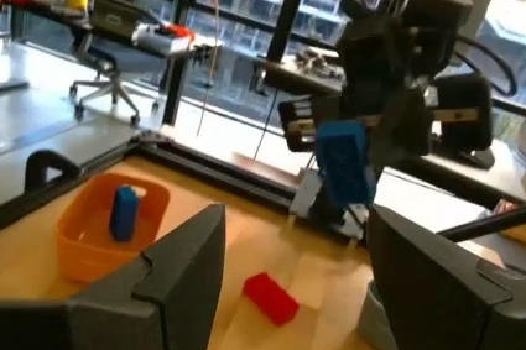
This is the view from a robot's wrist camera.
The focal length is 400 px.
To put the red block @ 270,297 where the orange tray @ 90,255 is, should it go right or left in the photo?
left
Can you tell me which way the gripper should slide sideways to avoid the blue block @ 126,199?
right
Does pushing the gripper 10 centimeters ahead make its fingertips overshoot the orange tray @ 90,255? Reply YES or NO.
NO
